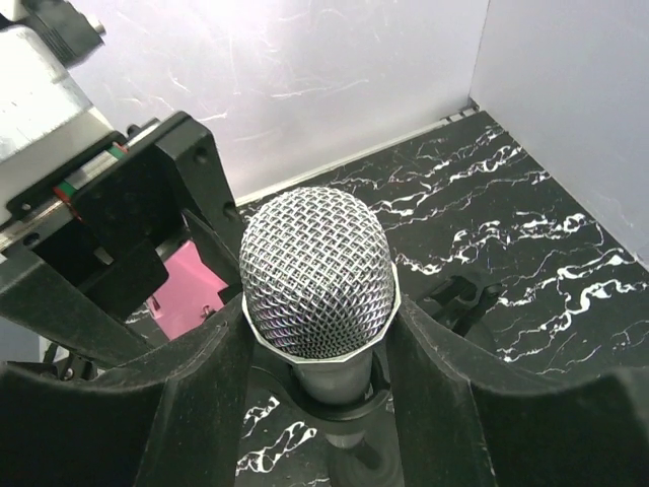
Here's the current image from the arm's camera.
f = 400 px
[INFO] depth to the spot at pixel (287, 336): 11 cm
[INFO] larger camera distance the spot at pixel (460, 64) or the spot at pixel (67, 335): The spot at pixel (460, 64)
[INFO] the spot at pixel (54, 126) depth from viewpoint: 11 cm
[INFO] estimated depth of the spot at pixel (258, 60): 55 cm
